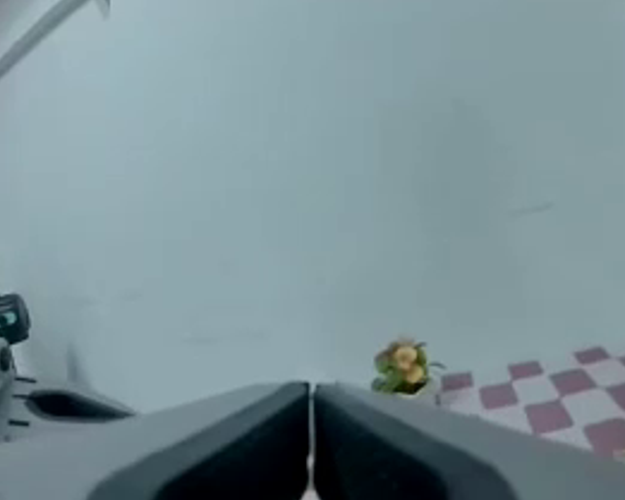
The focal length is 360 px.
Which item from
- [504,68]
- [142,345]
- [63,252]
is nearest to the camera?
[504,68]

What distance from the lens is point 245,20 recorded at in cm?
78.0

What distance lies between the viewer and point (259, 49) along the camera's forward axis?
77.4 centimetres

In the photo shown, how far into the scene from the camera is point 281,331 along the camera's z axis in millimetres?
840

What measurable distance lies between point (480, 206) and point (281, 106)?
1.568 feet

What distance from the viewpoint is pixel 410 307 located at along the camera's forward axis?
72.2 centimetres

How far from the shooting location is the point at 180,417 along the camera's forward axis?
0.085m

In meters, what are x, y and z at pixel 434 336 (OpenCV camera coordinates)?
(0.246, 0.179, 0.711)

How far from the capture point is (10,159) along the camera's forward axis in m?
1.244

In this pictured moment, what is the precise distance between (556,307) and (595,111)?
38.5 cm

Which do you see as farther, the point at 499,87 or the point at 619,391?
the point at 499,87

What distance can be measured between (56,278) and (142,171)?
59.6cm

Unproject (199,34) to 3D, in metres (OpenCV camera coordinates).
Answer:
(-0.303, -0.560, 0.833)

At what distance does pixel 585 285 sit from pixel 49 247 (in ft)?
5.196

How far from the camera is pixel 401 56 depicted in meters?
0.662

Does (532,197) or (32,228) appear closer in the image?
(532,197)

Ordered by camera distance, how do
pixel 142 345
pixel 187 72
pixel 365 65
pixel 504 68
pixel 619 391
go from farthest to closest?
pixel 142 345
pixel 187 72
pixel 365 65
pixel 504 68
pixel 619 391

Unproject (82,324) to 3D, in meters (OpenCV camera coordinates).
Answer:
(-0.782, 0.265, 1.131)

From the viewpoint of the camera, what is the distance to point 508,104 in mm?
600

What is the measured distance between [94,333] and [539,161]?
1338mm

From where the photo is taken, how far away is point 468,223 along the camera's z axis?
25.98 inches

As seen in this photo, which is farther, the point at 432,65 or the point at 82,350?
the point at 82,350

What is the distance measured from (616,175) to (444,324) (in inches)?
17.48
